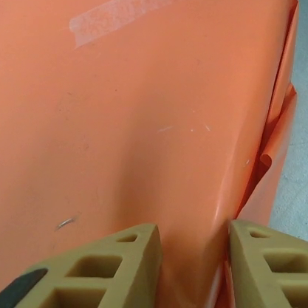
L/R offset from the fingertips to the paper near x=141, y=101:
1.9cm left
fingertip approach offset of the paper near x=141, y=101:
3.0cm
